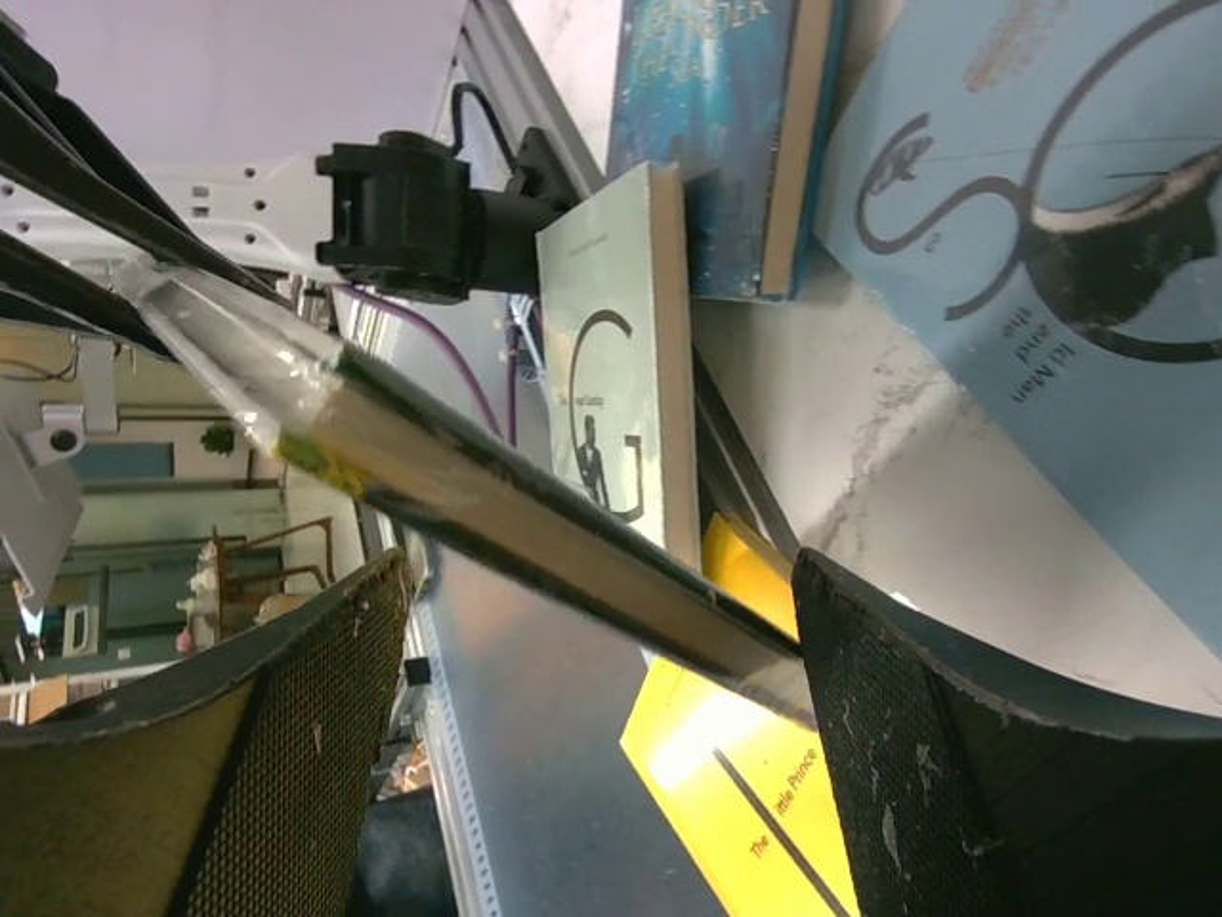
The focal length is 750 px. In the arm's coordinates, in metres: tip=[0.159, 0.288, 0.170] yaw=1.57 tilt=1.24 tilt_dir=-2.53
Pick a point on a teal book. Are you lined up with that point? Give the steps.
Teal book: at (722, 81)
Spot straight below the gripper: (1044, 530)
Offset right in the image ≈ -0.106 m
Offset up in the image ≈ 0.181 m
Image right, in the arm's axes = (cos(yaw), sin(yaw)) = (cos(1.57), sin(1.57)) = (0.001, 1.000)
Image up, in the arm's axes = (-sin(yaw), cos(yaw)) = (-1.000, 0.001)
Move = offset right * image right + offset up * image up = -0.106 * (0.001, 1.000) + 0.181 * (-1.000, 0.001) = (-0.181, -0.106) m
New position = tip + move = (0.159, 0.288) + (-0.181, -0.106) = (-0.022, 0.182) m
Distance to move = sqrt((-0.181)^2 + (-0.106)^2) = 0.210 m
Lined up (within 0.02 m)? 0.210 >= 0.02, so no
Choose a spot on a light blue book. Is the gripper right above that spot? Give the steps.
Light blue book: at (1024, 167)
Spot straight below the gripper: (1044, 530)
Offset right in the image ≈ 0.005 m (as if seen from straight overhead; perspective puts the point's pixel left of the landing spot)
Offset up in the image ≈ 0.109 m
Image right, in the arm's axes = (cos(yaw), sin(yaw)) = (cos(1.57), sin(1.57)) = (0.001, 1.000)
Image up, in the arm's axes = (-sin(yaw), cos(yaw)) = (-1.000, 0.001)
Move = offset right * image right + offset up * image up = 0.005 * (0.001, 1.000) + 0.109 * (-1.000, 0.001) = (-0.109, 0.005) m
New position = tip + move = (0.159, 0.288) + (-0.109, 0.005) = (0.050, 0.293) m
Distance to move = sqrt((-0.109)^2 + 0.005^2) = 0.109 m
Lined up (within 0.02 m)? 0.109 >= 0.02, so no
